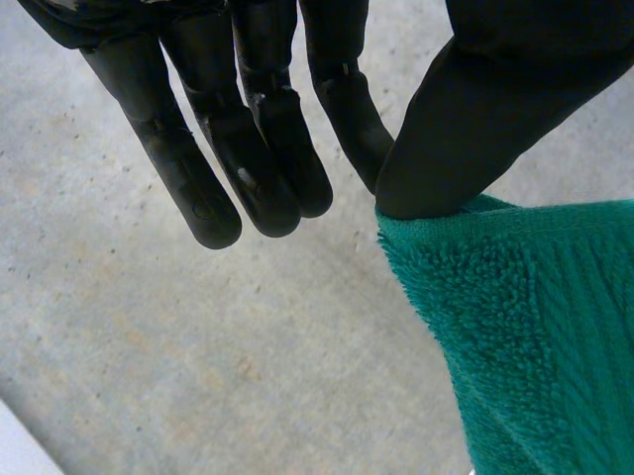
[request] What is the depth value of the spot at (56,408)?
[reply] 66.3 cm
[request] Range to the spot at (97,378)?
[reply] 67.9 cm
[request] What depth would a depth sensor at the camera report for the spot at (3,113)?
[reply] 79.2 cm
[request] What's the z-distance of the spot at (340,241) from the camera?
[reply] 76.4 cm
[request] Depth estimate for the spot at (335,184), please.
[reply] 79.5 cm
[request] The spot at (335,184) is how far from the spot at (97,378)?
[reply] 56.7 cm
